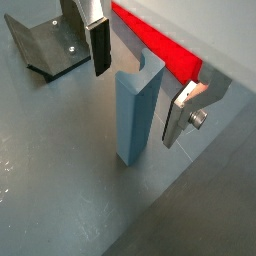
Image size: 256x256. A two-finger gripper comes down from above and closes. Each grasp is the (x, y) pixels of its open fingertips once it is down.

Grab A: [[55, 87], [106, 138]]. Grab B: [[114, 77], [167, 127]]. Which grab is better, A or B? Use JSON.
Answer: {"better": "B", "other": "misses"}

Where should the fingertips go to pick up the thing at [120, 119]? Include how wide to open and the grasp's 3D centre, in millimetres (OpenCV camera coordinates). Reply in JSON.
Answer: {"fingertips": [[105, 81], [170, 127]], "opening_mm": 74, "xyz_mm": [10, -18, 150]}

